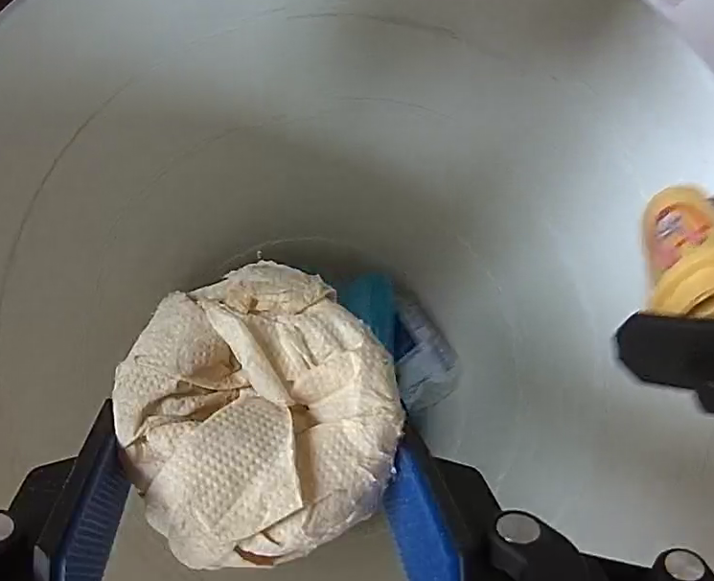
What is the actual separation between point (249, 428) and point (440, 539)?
36mm

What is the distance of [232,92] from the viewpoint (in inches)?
7.87

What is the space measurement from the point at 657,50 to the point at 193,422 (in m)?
0.191

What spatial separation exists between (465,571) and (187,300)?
0.068 meters

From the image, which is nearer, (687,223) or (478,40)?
(687,223)

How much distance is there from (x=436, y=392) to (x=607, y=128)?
0.638 feet

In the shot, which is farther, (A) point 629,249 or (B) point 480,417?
(B) point 480,417

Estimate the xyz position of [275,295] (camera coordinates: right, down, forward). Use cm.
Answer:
(-1.5, 0.1, 10.7)

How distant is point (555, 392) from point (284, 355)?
8.58 inches

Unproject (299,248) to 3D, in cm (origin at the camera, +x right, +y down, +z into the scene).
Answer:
(-3.1, -2.2, 31.7)

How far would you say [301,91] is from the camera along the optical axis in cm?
21.7

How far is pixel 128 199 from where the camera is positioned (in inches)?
7.90

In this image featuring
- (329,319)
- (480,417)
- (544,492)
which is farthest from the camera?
(480,417)

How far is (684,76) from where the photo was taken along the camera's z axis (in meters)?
0.177

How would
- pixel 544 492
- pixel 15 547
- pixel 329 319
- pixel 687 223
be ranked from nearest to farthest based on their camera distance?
pixel 15 547
pixel 329 319
pixel 687 223
pixel 544 492

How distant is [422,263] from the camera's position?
0.334 metres

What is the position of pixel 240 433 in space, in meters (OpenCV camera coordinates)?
(-0.019, 0.024, 0.094)

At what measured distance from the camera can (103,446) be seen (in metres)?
0.093

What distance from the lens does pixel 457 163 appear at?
0.265m

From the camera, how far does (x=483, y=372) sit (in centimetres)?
33.6

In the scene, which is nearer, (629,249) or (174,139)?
(174,139)

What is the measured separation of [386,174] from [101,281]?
14.2cm

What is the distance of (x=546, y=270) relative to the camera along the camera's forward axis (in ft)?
0.912
